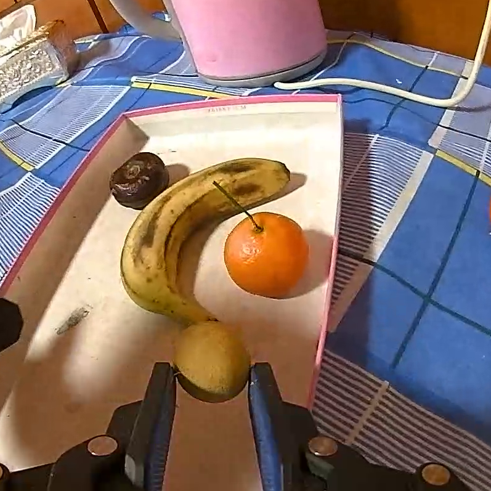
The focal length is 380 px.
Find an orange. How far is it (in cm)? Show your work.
Location: (267, 254)
Edge pixels: (224, 244), (308, 264)
Size in the image = √((308 - 224)² + (264 - 244)²) = 86 px
True size ≈ 4.0 cm
Depth = focal length · true size / size in the image = 380 · 4.0 / 86 = 17.7 cm
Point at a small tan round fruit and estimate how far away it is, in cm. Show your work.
Location: (211, 360)
Edge pixels: (198, 323), (226, 400)
Size in the image = √((226 - 198)² + (400 - 323)²) = 82 px
True size ≈ 2.7 cm
Depth = focal length · true size / size in the image = 380 · 2.7 / 82 = 12.5 cm
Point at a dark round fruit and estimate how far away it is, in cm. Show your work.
Location: (139, 180)
Edge pixels: (115, 200), (162, 161)
Size in the image = √((162 - 115)² + (200 - 161)²) = 61 px
True size ≈ 4.2 cm
Depth = focal length · true size / size in the image = 380 · 4.2 / 61 = 26.2 cm
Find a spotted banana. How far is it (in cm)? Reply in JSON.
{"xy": [176, 237], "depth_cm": 21.1}
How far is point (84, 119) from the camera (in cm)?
40.5
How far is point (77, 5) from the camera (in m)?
0.65
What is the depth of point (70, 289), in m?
0.23
